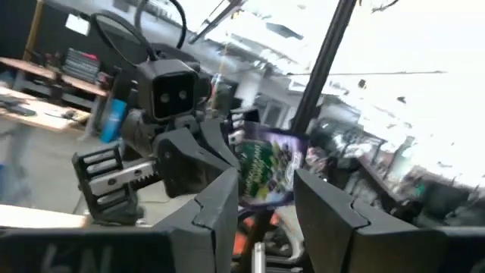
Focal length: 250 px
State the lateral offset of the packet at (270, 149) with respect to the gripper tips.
right 0.3 in
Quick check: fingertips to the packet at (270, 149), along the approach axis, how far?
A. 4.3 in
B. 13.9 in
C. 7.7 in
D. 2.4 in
D. 2.4 in
